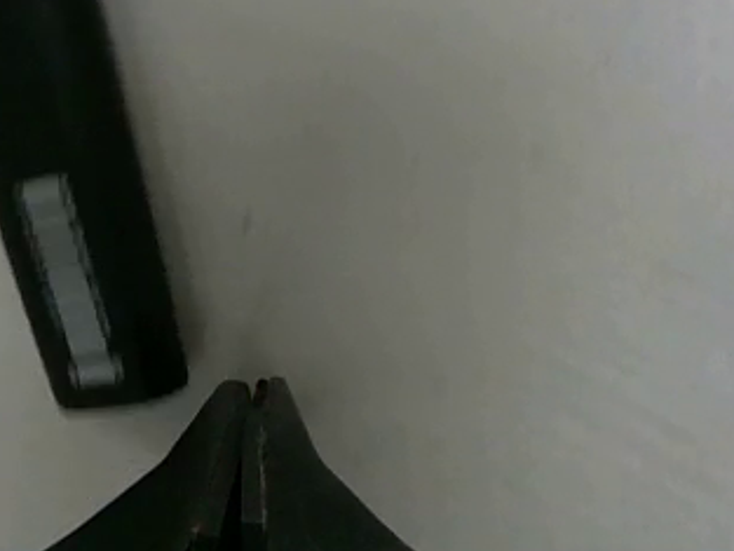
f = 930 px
Could you tell me how far apart the spot at (657, 472) and the spot at (608, 291) really are, in millimeters?
28 millimetres
Determine the distance from the spot at (59, 80) to the spot at (134, 169). Give it in millimeters.
17 millimetres
What is the depth value of the spot at (134, 169)?
A. 140 millimetres
B. 230 millimetres
A
How far away from the viewer does the spot at (397, 19) sit?
A. 135 millimetres
B. 77 millimetres
C. 44 millimetres
D. 234 millimetres
A
Let me know the depth of the spot at (608, 291).
A. 250 millimetres
B. 41 millimetres
C. 137 millimetres
D. 75 millimetres
C
